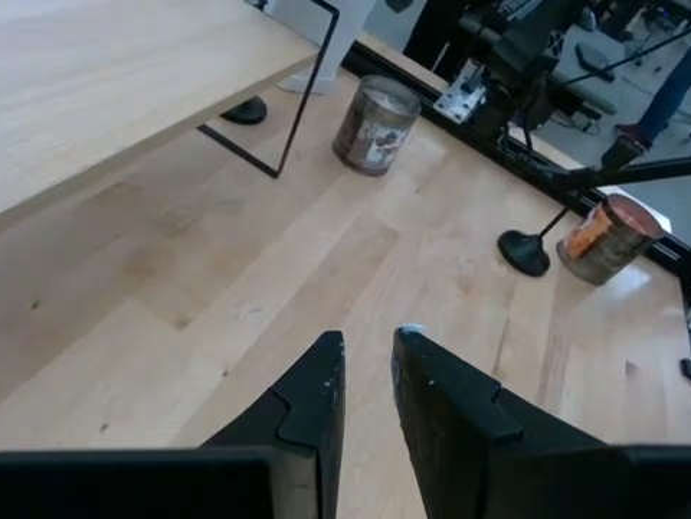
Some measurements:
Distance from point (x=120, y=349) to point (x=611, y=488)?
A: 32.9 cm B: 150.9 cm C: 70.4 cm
A
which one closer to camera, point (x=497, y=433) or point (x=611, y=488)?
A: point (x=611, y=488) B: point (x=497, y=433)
A
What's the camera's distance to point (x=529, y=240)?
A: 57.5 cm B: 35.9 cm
A
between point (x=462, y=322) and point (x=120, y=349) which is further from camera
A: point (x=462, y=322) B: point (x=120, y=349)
A
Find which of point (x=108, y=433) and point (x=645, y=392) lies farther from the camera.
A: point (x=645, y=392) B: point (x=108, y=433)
A
